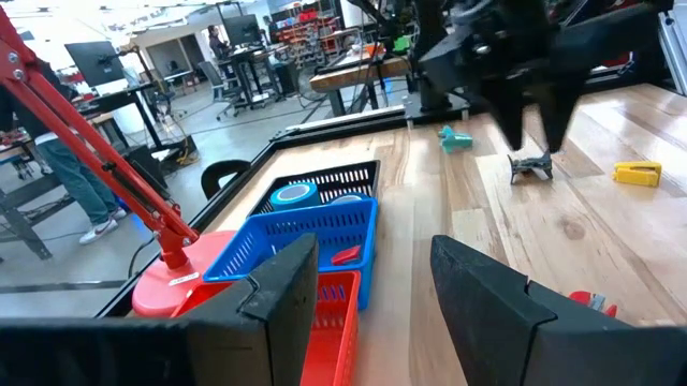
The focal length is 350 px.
<question>Tell me the distance from the viewpoint to point (378, 237). Tell me briefly.</question>
<answer>0.42 m from the camera.</answer>
<question>Tell me the distance from the viewpoint to point (183, 177). Tell me briefly.</question>
<answer>3.71 m from the camera.</answer>
<question>Tell me the distance from the viewpoint to point (245, 43). Tell me briefly.</question>
<answer>4.80 m from the camera.</answer>
<question>Tell me the distance from the viewpoint to point (89, 63). Tell me briefly.</question>
<answer>3.45 m from the camera.</answer>
<question>Tell me the distance from the viewpoint to point (61, 293). Tell me briefly.</question>
<answer>2.30 m from the camera.</answer>
<question>Tell me the distance from the viewpoint to point (140, 35). Tell me briefly.</question>
<answer>4.27 m from the camera.</answer>
<question>If I'm looking through this camera, how far away is point (668, 201)? Tell me briefly.</question>
<answer>About 0.34 m from the camera.</answer>
